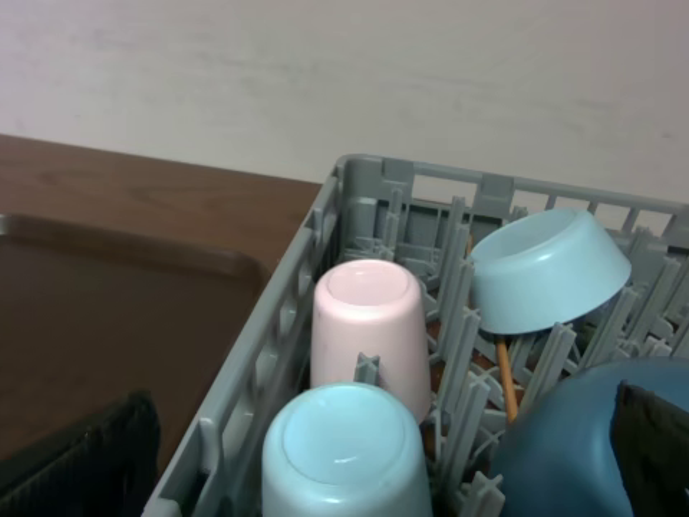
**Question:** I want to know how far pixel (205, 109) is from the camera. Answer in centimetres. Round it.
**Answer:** 61

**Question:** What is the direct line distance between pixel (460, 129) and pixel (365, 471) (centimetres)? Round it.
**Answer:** 48

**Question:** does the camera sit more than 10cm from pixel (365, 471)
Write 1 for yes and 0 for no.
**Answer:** 1

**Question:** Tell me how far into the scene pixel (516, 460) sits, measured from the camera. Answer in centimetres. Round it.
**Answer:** 20

